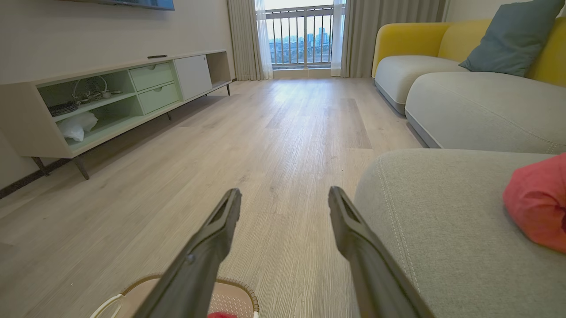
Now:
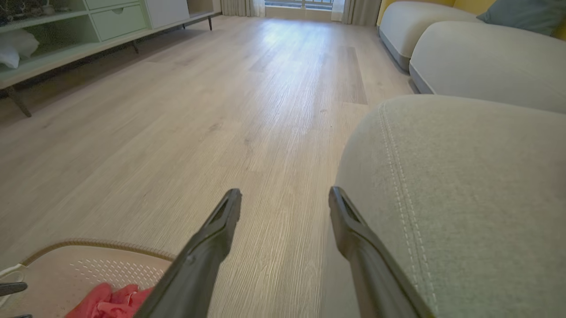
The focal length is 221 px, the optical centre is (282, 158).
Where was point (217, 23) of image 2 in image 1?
[234, 88]
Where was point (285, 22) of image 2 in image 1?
[291, 82]
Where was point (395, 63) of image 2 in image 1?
[392, 108]
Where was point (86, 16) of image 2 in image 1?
[135, 96]
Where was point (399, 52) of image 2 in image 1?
[395, 100]
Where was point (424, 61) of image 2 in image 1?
[417, 109]
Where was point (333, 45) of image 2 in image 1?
[335, 98]
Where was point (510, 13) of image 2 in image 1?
[486, 60]
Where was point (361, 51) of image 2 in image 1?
[361, 101]
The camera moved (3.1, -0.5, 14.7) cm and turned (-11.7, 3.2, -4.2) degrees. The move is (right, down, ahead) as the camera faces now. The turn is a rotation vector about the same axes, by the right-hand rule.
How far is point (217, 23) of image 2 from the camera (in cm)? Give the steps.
In image 1: (234, 88)
Lens distortion: small
Without the rotation = (234, 88) rotated by (11.7, -3.2, 4.2) degrees = (223, 28)
Disparity in x = 223 - 217 = 6 px, too small to triangulate
Depth ≈ 261.4 cm
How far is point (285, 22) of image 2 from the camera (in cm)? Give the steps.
In image 1: (291, 82)
Lens distortion: small
Without the rotation = (291, 82) rotated by (11.7, -3.2, 4.2) degrees = (287, 28)
Disparity in y = 28 - 22 = 6 px, too small to triangulate
Depth ≈ 286.1 cm
